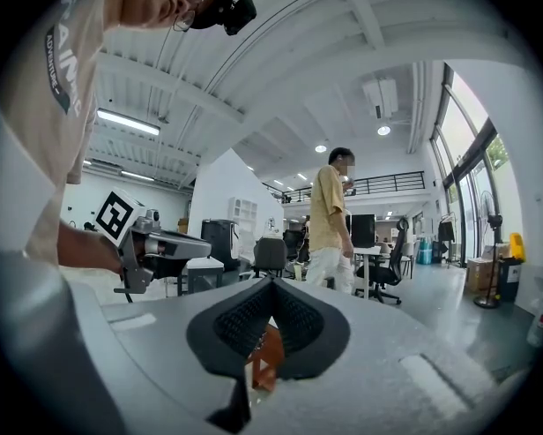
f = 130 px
<question>Along the optical axis, what's the offset from the spot at pixel column 182, row 178 to the spot at pixel column 380, row 165?
A. 1.49 meters B. 1.06 meters C. 0.75 meters</question>
<answer>C</answer>
<question>Estimate the distance from the camera to the spot at pixel column 215, row 115.
A. 0.34 meters B. 0.57 meters C. 1.63 meters D. 0.96 meters</question>
<answer>C</answer>
<question>What is the distance between the camera and the spot at pixel column 158, row 189?
A. 2.10 meters B. 8.48 meters C. 17.04 meters D. 4.22 meters</question>
<answer>D</answer>
<question>Quick one: depth of the spot at pixel column 189, row 143?
A. 0.50 meters B. 2.33 meters C. 1.08 meters D. 5.02 meters</question>
<answer>B</answer>
<question>Please tell me the depth of the spot at pixel column 293, row 94 as seen from the camera.
A. 0.64 meters B. 1.09 meters C. 1.84 meters</question>
<answer>B</answer>
<question>Depth of the spot at pixel column 388, row 204 from the viewer?
A. 1.06 meters B. 4.44 meters C. 2.17 meters</question>
<answer>B</answer>
